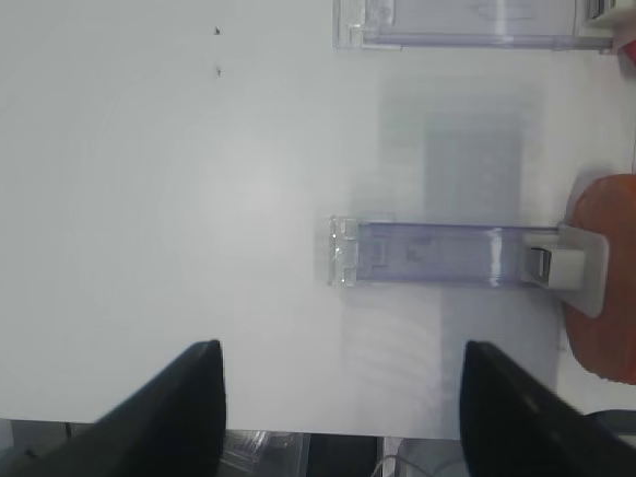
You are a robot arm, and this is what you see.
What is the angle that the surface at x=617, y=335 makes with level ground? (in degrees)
89 deg
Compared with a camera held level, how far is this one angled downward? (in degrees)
81 deg
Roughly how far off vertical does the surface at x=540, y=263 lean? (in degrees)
6 deg
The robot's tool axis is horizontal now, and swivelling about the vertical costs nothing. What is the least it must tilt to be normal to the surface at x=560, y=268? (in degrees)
83 deg
